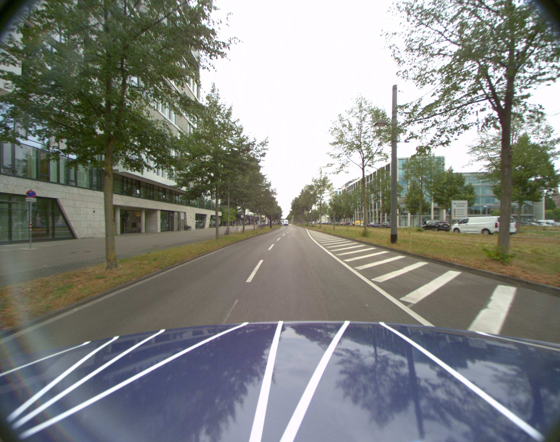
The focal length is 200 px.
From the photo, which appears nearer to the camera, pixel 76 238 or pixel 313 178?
pixel 76 238

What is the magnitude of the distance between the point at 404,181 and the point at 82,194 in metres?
36.9

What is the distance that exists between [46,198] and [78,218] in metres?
2.65

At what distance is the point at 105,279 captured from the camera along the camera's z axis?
18.5 feet

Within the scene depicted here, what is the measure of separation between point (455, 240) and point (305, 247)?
10636mm

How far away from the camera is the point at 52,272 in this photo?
695 cm

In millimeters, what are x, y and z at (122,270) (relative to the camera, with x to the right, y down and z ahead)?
(-5343, 1577, 6622)

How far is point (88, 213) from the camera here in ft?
60.5

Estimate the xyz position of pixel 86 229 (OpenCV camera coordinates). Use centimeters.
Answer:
(-1812, 58, 1829)

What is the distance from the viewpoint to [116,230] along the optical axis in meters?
22.6

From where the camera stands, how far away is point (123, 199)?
22.5 m

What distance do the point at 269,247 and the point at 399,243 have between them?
8126mm

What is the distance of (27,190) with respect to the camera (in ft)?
46.4

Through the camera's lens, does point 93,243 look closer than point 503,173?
No

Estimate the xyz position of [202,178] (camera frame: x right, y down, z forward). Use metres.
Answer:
(-5.48, -3.11, 13.64)

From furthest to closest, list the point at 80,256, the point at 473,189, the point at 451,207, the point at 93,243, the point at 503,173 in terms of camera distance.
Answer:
the point at 473,189
the point at 451,207
the point at 93,243
the point at 80,256
the point at 503,173

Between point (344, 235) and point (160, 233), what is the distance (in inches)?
951

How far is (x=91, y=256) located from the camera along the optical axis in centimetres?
1044

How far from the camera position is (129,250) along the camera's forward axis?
1269 cm

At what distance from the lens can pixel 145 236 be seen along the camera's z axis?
22428mm

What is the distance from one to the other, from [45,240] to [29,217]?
6.34ft

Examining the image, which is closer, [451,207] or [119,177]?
[119,177]

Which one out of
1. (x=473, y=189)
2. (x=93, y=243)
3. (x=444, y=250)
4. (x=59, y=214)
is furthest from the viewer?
(x=473, y=189)
